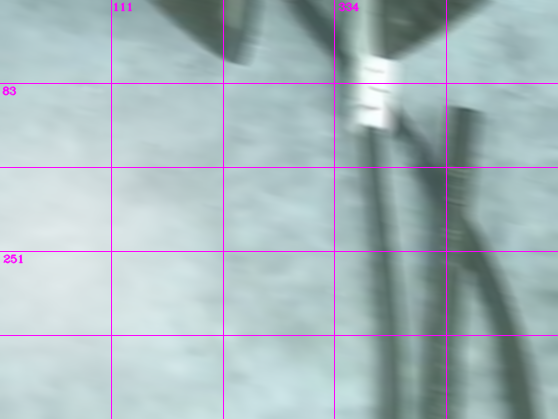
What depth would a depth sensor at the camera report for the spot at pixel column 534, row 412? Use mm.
107
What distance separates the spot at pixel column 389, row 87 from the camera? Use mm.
130
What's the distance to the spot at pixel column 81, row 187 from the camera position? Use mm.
130
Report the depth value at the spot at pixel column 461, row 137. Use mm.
121
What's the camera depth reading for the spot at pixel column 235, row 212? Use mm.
125
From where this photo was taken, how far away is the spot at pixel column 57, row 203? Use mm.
129
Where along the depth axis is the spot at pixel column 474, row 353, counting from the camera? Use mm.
114
